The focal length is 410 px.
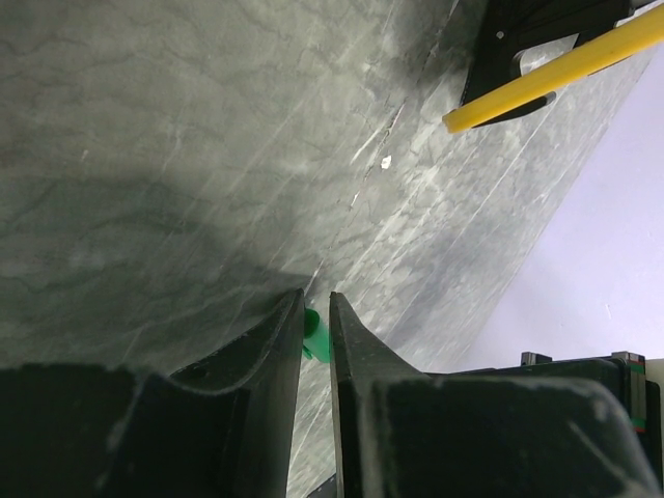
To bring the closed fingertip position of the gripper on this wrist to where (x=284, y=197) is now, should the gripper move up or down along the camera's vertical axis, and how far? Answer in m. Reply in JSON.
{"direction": "up", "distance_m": 0.033}

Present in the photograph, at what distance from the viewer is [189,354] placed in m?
0.12

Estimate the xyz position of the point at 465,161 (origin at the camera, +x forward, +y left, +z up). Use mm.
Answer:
(215, -71, 48)

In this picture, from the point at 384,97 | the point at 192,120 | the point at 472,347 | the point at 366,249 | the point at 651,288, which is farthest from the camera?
the point at 472,347

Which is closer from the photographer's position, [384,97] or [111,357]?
[111,357]

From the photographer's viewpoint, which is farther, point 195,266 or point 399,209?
point 399,209

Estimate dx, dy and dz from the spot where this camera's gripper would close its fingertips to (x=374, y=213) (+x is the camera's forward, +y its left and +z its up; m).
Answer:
(0.016, -0.023, 0.033)

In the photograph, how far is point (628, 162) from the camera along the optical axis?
62.9cm

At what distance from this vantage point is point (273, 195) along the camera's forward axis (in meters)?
0.11

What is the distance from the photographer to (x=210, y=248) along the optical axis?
105mm

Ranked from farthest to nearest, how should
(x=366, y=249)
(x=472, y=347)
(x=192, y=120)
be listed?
1. (x=472, y=347)
2. (x=366, y=249)
3. (x=192, y=120)

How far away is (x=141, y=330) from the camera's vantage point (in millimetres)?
102

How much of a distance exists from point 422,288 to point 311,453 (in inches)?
5.35

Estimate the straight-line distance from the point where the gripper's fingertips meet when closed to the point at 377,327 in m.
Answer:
0.10

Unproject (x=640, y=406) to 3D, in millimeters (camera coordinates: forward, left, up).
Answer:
(175, -135, -67)

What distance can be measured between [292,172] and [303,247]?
0.03 metres

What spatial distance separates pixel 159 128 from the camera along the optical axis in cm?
7.8

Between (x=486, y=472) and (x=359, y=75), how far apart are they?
10.9 cm

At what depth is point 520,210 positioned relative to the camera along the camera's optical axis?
15.90 inches

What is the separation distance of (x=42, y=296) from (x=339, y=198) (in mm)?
90

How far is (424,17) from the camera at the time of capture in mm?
124

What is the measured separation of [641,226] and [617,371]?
0.57 metres

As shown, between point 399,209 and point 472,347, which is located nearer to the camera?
point 399,209

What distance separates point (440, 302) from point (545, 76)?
0.27m

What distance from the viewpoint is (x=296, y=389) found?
5.26 inches

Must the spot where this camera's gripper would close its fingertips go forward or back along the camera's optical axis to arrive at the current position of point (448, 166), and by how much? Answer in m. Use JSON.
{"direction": "forward", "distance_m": 0.052}

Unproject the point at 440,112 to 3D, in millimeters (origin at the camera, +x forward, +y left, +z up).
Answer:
(165, -45, 57)
